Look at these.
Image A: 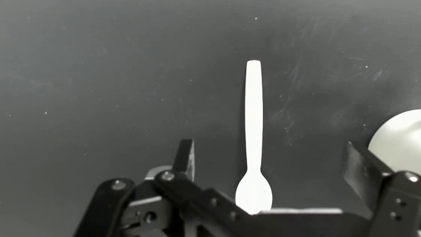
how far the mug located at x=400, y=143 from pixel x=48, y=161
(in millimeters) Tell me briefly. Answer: Straight-line distance, the mug located at x=400, y=143 to pixel x=48, y=161: 281mm.
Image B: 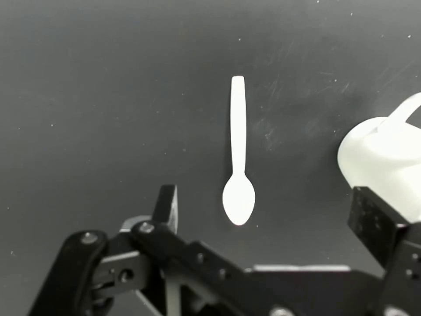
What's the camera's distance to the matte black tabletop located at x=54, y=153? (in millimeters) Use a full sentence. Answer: The matte black tabletop located at x=54, y=153 is at a depth of 303mm.
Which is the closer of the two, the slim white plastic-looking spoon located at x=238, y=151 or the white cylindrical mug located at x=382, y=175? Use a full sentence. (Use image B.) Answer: Between the slim white plastic-looking spoon located at x=238, y=151 and the white cylindrical mug located at x=382, y=175, the one closer to the camera is the white cylindrical mug.
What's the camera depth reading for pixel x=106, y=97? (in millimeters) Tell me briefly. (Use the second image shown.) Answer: Along the camera's viewing axis, pixel x=106, y=97 is 281mm out.
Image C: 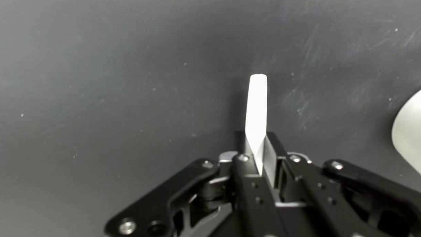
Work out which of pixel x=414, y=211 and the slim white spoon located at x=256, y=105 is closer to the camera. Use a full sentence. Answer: Between the slim white spoon located at x=256, y=105 and pixel x=414, y=211, the nearer to the camera turns out to be pixel x=414, y=211.
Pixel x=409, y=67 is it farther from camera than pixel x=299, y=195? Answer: Yes
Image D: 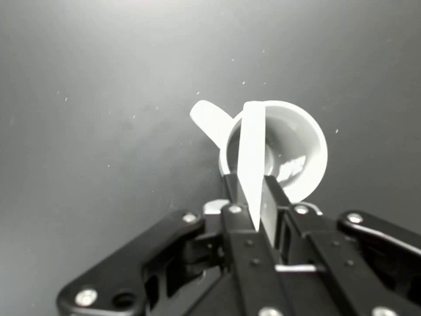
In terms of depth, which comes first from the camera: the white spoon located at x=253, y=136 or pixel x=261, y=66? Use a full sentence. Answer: Looking at the white spoon located at x=253, y=136 and pixel x=261, y=66, the camera sits closer to the white spoon located at x=253, y=136.
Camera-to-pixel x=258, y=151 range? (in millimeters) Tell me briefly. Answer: Pixel x=258, y=151 has a depth from the camera of 161mm.
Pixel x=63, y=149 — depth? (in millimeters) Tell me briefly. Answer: The picture puts pixel x=63, y=149 at a depth of 374mm.
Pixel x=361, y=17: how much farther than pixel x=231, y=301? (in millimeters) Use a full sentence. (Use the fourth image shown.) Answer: Taking pixel x=231, y=301 as the reference, pixel x=361, y=17 is farther away by 320mm.
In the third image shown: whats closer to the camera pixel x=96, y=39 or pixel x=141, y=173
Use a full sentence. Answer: Measured from the camera, the closer of pixel x=96, y=39 and pixel x=141, y=173 is pixel x=96, y=39.
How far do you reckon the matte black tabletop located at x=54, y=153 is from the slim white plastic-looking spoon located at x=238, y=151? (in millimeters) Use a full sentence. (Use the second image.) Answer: Taking depth into account, the matte black tabletop located at x=54, y=153 and the slim white plastic-looking spoon located at x=238, y=151 are 175mm apart.
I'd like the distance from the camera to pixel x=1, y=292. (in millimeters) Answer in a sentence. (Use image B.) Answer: The distance from the camera to pixel x=1, y=292 comes out to 381mm.
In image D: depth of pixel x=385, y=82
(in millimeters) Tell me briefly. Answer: The distance between the lens and pixel x=385, y=82 is 400mm.
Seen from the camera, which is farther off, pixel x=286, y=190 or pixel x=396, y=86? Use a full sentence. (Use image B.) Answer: Out of pixel x=286, y=190 and pixel x=396, y=86, the one further from the camera is pixel x=286, y=190.
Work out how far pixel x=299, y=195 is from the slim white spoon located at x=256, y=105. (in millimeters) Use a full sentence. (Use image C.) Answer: The Euclidean distance from pixel x=299, y=195 to the slim white spoon located at x=256, y=105 measures 68mm.
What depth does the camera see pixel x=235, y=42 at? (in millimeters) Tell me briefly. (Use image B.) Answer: The depth of pixel x=235, y=42 is 264mm.
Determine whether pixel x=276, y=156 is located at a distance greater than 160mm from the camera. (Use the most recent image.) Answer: Yes
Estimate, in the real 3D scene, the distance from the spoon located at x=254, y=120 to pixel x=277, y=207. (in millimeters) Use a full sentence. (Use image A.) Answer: In the real scene, the spoon located at x=254, y=120 and pixel x=277, y=207 are separated by 90mm, point to point.
